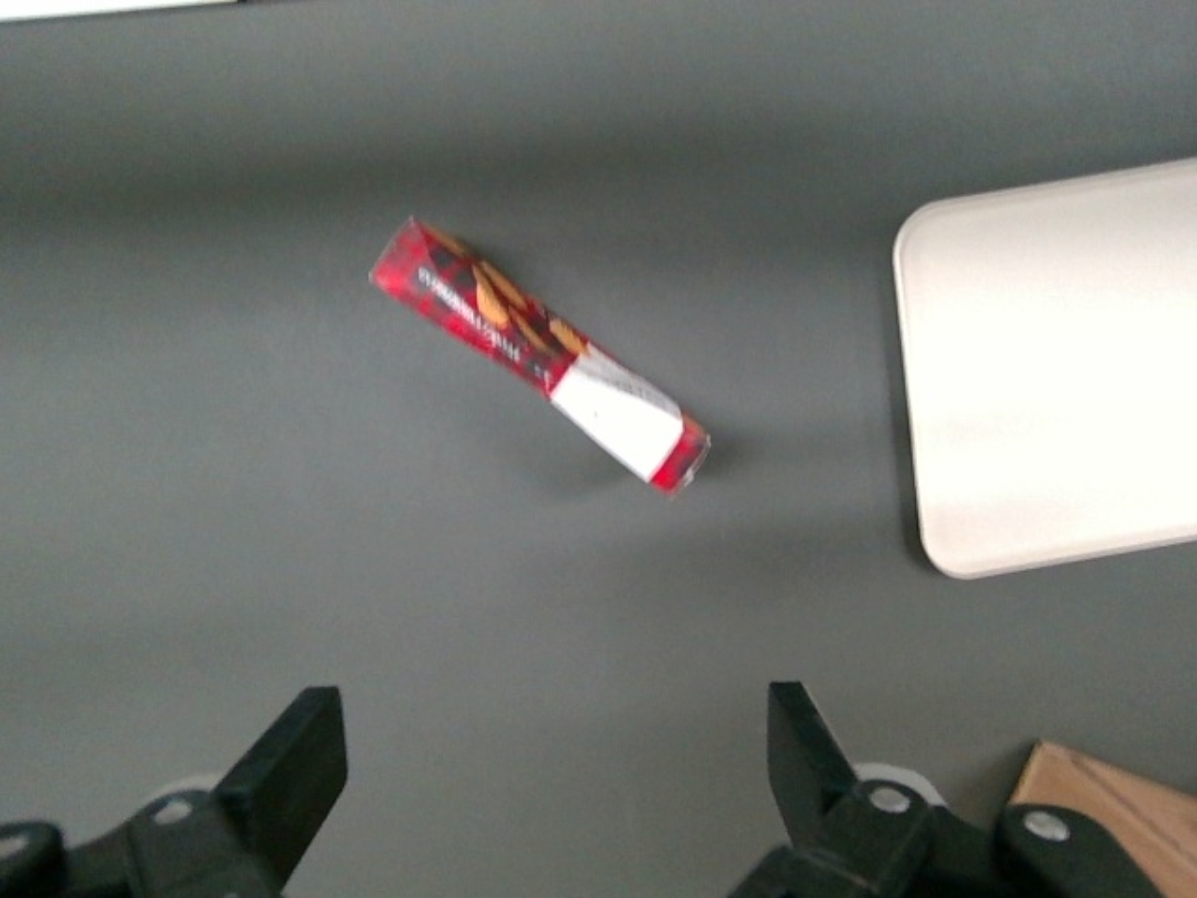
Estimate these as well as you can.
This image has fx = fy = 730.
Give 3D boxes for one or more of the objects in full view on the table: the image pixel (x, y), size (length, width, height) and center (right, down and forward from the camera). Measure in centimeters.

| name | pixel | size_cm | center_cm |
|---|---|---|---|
| red snack bar | [423, 268] | [21.2, 4.6, 10.8] | [-3.0, -5.8, 45.6] |

